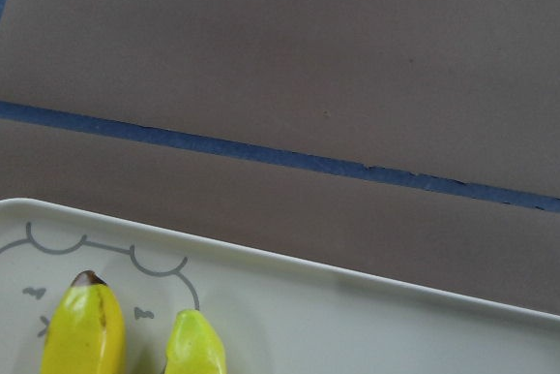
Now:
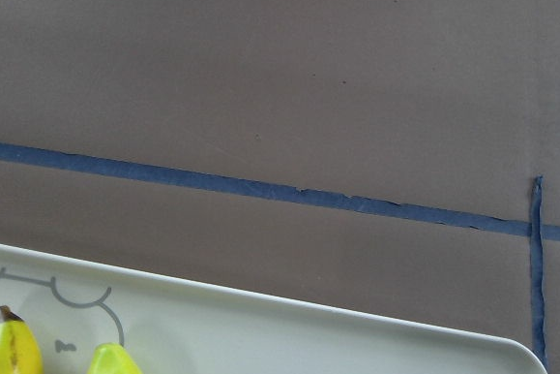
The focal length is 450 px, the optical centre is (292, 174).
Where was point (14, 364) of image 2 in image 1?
[103, 326]
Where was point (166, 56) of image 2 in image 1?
[236, 32]
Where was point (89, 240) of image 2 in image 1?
[165, 211]
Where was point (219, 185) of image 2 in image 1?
[288, 160]
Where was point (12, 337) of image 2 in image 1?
[100, 299]
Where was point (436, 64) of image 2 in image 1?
[502, 44]
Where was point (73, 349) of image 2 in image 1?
[152, 316]
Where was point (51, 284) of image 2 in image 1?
[130, 252]
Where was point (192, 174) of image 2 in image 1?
[263, 149]
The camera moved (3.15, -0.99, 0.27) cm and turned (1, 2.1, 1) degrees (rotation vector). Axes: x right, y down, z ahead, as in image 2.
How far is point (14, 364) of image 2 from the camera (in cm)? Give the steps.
Same point in image 1: (103, 326)
Lens distortion: small
Without the rotation = (103, 326) rotated by (-1, -2.1, -1) degrees = (85, 341)
Parallax in x = 85 − 14 = 71 px
Pixels from centre = 85 − 292 = -207 px
Depth = (focal length × move right − pixels from centre × move ahead) / parallax = (450 × 3.15 − (-207) × 0.27) / 71 = (1417.5 − (-55.89)) / 71 = 1473.39 / 71 = 20.8 cm
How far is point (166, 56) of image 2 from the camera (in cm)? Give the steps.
Same point in image 1: (236, 32)
Lens distortion: small
Without the rotation = (236, 32) rotated by (-1, -2.1, -1) degrees = (217, 41)
Parallax in x = 217 − 166 = 51 px
Pixels from centre = 217 − 292 = -75 px
Depth = (focal length × move right − pixels from centre × move ahead) / parallax = (450 × 3.15 − (-75) × 0.27) / 51 = (1417.5 − (-20.25)) / 51 = 1437.75 / 51 = 28.2 cm
